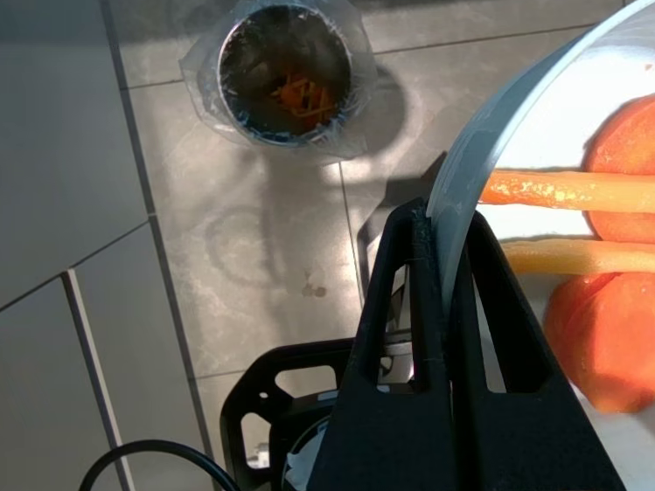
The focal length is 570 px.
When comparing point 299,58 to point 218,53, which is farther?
point 299,58

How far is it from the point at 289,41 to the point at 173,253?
1.652ft

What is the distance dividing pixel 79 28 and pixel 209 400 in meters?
0.756

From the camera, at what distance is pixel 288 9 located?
784mm

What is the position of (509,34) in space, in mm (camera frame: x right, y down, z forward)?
(348, -405, 1059)

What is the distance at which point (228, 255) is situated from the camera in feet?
3.831

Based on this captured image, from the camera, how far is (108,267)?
2.810 feet

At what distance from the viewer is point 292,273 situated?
1.176 metres

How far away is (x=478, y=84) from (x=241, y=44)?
48.7 centimetres

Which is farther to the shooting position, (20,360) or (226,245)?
(226,245)

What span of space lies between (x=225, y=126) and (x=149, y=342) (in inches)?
15.08

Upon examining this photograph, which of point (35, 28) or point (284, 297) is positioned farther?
point (284, 297)

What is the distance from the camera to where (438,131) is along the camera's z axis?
110.4 centimetres

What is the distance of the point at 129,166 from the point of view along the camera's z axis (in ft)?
3.268

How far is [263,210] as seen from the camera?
1.145m

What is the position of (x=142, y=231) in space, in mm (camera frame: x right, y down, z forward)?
(-314, -23, 1017)

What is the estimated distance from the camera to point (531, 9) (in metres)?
1.048
